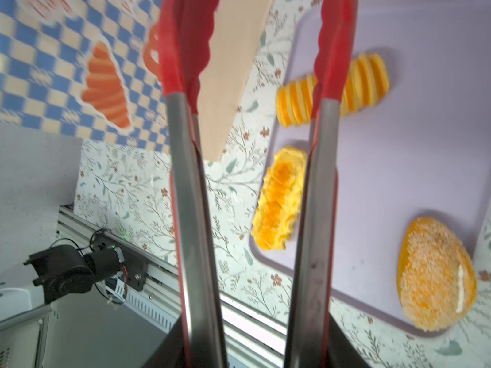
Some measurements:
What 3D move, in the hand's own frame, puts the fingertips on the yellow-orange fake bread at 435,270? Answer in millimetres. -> It's 181 millimetres right, 81 millimetres down and 82 millimetres forward.
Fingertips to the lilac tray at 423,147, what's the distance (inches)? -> 10.9 inches from the fingertips.
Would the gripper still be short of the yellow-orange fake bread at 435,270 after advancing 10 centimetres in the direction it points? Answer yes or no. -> No
